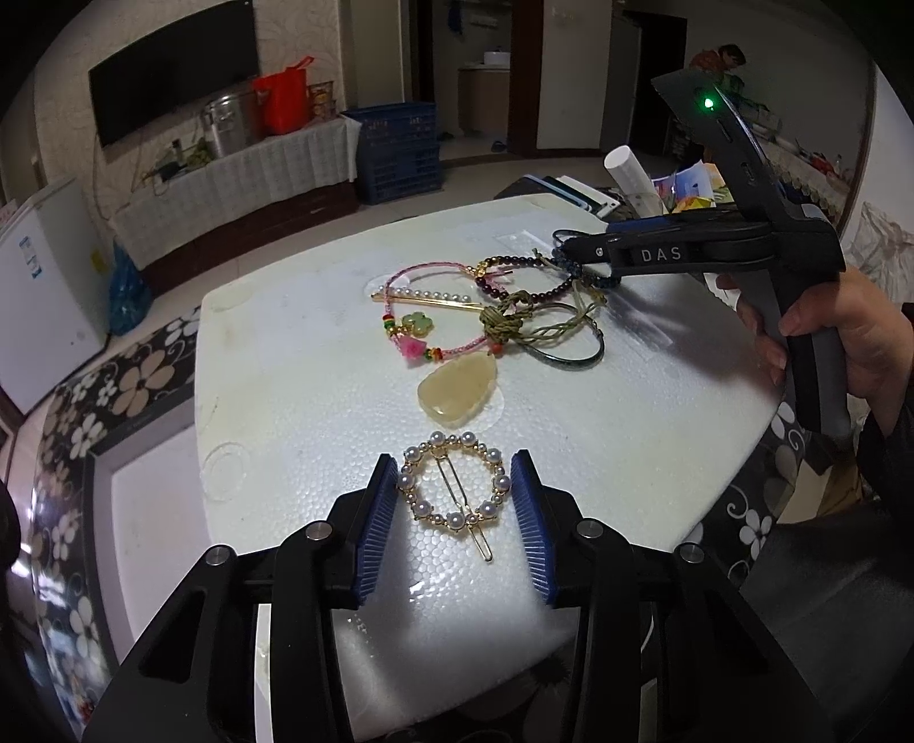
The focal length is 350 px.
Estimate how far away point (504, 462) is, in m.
0.132
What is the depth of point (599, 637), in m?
0.045
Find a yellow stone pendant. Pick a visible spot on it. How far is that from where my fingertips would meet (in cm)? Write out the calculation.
Where the fingertips would meet: at (456, 470), depth: about 13.1 cm
Yellow stone pendant: at (458, 388), depth: about 15.0 cm
Ahead = object depth - fingertip depth = 15.0 - 13.1 = 1.9 cm
Right of the fingertips: about 0.1 cm
Down from the fingertips: about -3.1 cm
Total distance = sqrt(ahead^2 + right^2 + down^2) = sqrt(1.9^2 + 0.1^2 + (-3.1)^2) = 3.6 cm
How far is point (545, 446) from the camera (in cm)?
13.6
